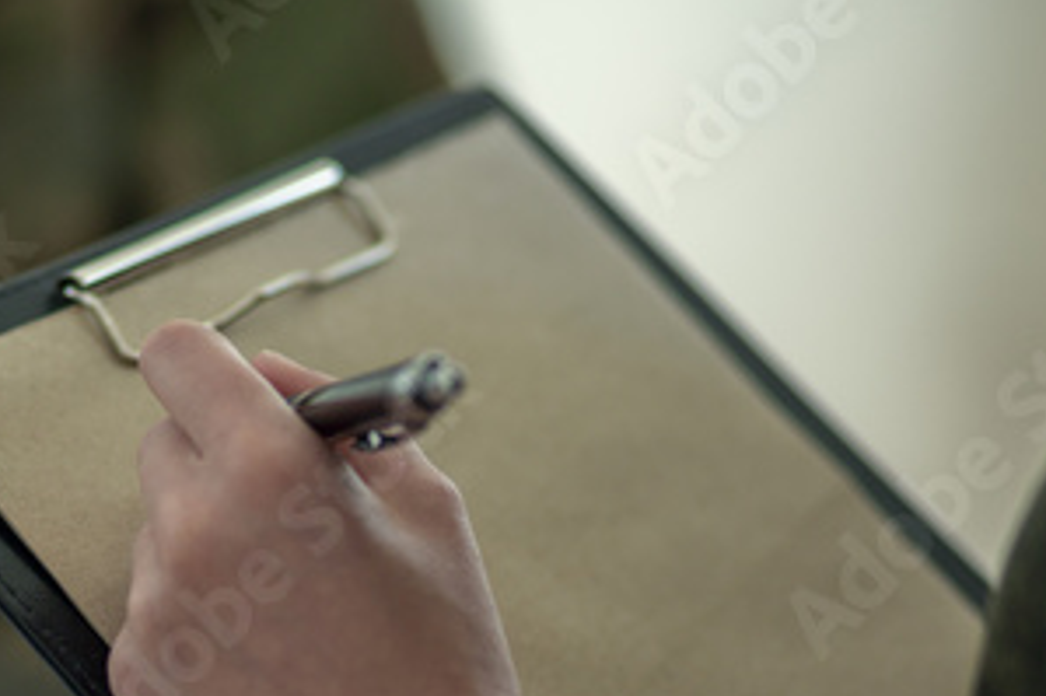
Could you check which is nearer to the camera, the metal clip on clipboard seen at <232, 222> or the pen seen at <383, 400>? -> The closer one is the pen.
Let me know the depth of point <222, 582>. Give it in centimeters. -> I'd say 49.0 centimeters.
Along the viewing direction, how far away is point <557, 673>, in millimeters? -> Roughly 565 millimeters from the viewpoint.
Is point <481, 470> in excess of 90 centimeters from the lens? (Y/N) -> N
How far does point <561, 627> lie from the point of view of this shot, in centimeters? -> Maybe 57.0 centimeters.
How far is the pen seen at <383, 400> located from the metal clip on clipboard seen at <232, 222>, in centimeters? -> About 13.7 centimeters.
